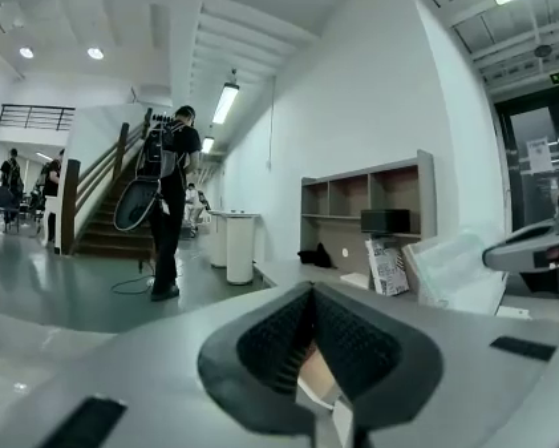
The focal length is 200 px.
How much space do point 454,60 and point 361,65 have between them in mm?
651

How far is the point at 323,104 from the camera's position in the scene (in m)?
1.354

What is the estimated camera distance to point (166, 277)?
172.3 cm

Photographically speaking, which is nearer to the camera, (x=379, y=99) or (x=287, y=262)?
(x=379, y=99)

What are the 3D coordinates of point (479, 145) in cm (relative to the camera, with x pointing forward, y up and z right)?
(78.4, 41.8, 120.5)

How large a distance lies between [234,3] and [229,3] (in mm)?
49

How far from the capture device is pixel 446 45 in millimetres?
661

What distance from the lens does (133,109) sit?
4.436 m

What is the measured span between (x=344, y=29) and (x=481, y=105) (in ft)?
4.289

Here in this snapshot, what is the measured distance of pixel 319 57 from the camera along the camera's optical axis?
1.359 metres

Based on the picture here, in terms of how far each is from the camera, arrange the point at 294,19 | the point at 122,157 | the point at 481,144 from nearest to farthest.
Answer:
the point at 481,144 < the point at 294,19 < the point at 122,157

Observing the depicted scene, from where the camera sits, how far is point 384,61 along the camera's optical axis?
78.8 cm

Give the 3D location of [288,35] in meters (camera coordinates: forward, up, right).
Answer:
(1.556, 2.001, 0.033)

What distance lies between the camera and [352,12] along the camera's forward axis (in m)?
0.922

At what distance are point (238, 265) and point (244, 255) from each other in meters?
0.124

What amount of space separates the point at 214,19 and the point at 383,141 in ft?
6.780

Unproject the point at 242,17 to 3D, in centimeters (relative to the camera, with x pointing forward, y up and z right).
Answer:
(134.7, 199.7, -46.0)

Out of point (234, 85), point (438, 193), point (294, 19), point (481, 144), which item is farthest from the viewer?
point (234, 85)

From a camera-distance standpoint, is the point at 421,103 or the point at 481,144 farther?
the point at 481,144

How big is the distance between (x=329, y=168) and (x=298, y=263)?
2.338 feet

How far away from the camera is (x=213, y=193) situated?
5688 millimetres

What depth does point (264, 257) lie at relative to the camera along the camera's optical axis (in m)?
2.581

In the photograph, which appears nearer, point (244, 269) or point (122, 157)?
point (244, 269)
